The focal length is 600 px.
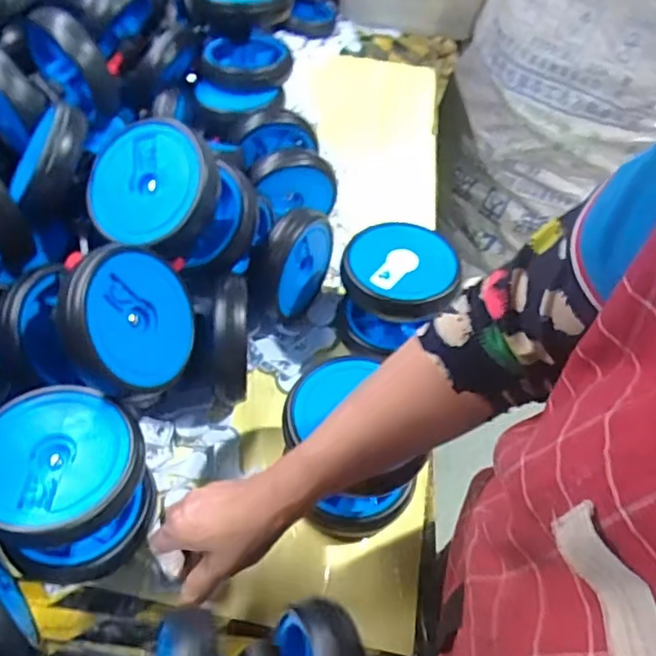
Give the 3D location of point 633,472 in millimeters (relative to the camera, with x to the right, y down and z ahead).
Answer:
(108, 51, 210)

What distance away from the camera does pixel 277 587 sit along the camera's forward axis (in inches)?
21.47

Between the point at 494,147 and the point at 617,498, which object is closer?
the point at 617,498

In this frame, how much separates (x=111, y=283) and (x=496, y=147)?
0.975 meters

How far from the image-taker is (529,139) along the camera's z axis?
3.864 feet

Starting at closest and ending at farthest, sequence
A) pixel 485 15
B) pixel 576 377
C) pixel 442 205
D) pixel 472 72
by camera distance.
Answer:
pixel 576 377, pixel 485 15, pixel 472 72, pixel 442 205

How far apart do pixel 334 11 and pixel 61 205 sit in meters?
0.839

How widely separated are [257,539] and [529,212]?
3.551 ft

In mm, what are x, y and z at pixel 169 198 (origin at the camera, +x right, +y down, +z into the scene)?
(-149, -121, 560)

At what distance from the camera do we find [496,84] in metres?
1.152

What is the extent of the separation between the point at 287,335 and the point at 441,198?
0.847 meters

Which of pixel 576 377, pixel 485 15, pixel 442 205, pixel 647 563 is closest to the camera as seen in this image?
pixel 647 563

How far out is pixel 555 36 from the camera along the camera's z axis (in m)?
1.029

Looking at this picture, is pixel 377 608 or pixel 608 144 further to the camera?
pixel 608 144

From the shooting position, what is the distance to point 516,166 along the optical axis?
1239 mm

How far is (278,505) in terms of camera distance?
41.8 centimetres

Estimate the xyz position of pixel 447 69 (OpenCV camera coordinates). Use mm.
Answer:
(447, -968, 2231)

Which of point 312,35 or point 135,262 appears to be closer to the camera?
point 135,262

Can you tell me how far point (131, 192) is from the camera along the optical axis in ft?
1.872

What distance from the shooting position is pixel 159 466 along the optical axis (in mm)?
597

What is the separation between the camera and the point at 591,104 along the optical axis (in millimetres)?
1081

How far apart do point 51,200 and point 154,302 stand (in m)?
0.180

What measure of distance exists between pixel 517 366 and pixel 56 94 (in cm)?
61.4
